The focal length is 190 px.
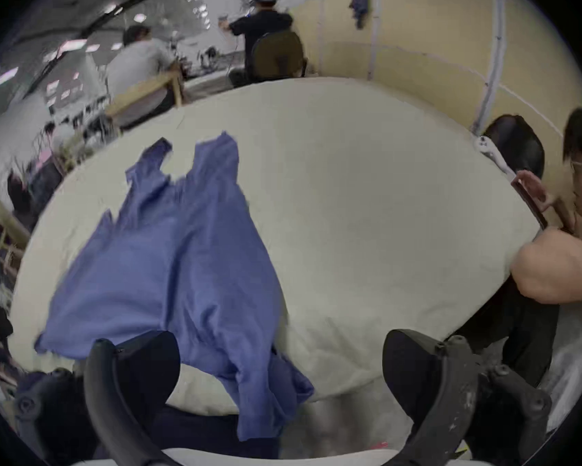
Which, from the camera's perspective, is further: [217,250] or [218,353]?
[217,250]

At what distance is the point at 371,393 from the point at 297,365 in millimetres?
81

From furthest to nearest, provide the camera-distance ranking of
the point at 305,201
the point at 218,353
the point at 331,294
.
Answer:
1. the point at 305,201
2. the point at 331,294
3. the point at 218,353

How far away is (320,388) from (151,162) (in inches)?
22.80

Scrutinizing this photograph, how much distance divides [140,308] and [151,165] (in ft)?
1.253

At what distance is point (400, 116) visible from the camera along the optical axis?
19.50 inches

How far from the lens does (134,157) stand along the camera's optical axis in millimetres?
459

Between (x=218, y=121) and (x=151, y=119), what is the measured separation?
2.088ft

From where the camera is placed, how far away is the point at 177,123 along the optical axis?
1.920 ft

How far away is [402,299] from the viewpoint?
18.4 centimetres

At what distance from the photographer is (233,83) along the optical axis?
54.70 inches

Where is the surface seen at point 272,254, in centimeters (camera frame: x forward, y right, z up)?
(22.7, -2.2, -2.5)

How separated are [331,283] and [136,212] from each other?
36.1 cm

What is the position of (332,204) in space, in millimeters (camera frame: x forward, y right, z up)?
(269, 59, 41)

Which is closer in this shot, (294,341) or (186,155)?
(294,341)

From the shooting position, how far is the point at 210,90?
1.477 meters

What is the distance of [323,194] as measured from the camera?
28.1 cm

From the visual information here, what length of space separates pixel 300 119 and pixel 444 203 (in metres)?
0.393

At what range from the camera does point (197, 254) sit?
0.228m

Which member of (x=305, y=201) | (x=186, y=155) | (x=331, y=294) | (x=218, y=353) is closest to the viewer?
(x=218, y=353)

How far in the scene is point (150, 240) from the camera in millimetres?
250

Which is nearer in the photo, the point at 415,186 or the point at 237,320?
the point at 237,320

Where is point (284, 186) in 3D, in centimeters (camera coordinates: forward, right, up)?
(29.5, -1.0, 7.2)
